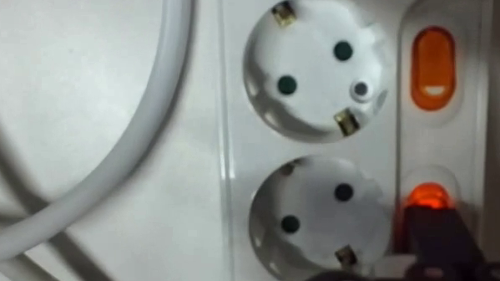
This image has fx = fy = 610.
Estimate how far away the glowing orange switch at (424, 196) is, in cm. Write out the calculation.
True size ≈ 1.1 cm
Opposite edges: (407, 196), (449, 196)
Size in the image = 449 − 407 = 42 px
Depth = focal length × true size ÷ size in the image = 610 × 1.1 ÷ 42 = 16.0 cm
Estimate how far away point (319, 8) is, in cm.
16.2
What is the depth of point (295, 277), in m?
0.176
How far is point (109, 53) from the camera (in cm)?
18.9
